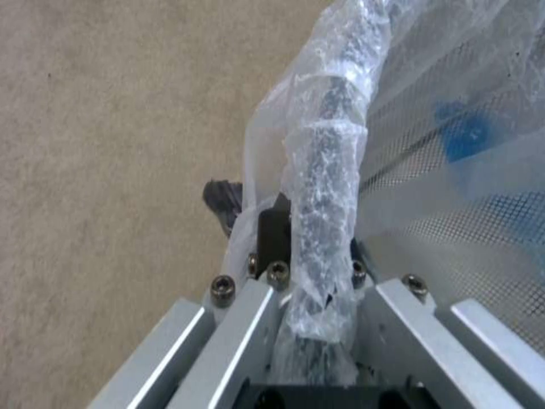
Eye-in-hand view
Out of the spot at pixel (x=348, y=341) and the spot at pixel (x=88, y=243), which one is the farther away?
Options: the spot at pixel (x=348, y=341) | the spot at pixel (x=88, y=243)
the spot at pixel (x=88, y=243)

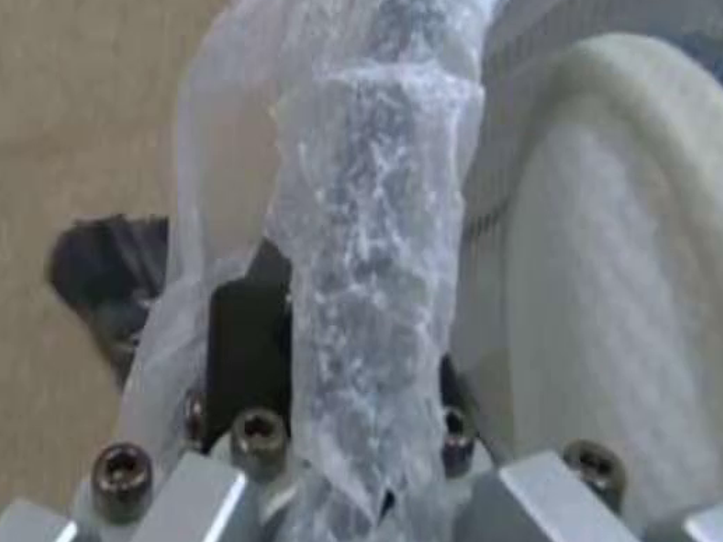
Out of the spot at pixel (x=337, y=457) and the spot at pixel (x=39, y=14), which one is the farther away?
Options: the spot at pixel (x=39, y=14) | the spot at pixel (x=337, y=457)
the spot at pixel (x=39, y=14)

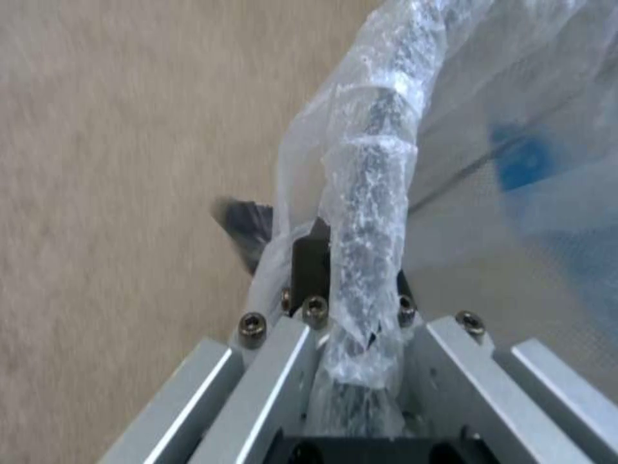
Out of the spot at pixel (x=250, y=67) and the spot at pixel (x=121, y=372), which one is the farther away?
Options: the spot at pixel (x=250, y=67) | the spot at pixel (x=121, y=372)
the spot at pixel (x=250, y=67)

